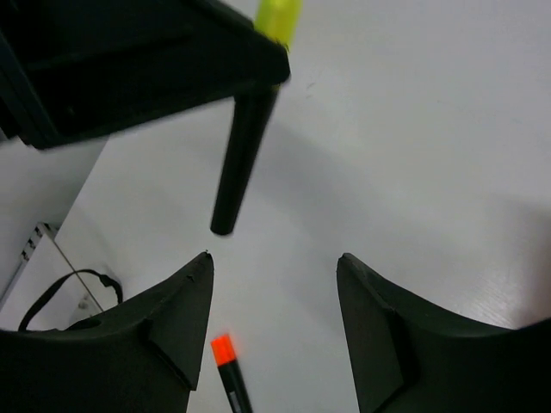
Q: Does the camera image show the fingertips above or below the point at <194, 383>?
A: Above
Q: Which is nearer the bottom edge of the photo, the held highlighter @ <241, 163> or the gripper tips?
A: The gripper tips
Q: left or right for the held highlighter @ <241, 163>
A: Left
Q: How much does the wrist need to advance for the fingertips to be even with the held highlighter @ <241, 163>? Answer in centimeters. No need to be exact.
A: 4cm
